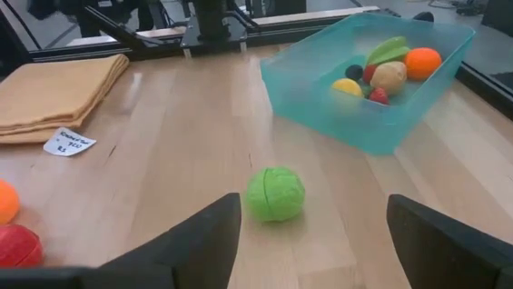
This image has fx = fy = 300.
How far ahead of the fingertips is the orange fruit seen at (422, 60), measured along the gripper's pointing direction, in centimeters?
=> Roughly 34.7 cm.
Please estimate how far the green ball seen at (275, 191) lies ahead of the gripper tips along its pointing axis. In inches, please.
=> 4.9 in along the approach axis.
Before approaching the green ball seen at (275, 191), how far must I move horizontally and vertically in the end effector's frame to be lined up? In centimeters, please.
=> To center the green ball seen at (275, 191) on the tool axis, the gripper moves 2.3 cm left and 5.4 cm down.
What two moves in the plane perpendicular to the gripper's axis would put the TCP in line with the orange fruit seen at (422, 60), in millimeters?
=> It's 178 mm right and 42 mm up in the gripper's frame.
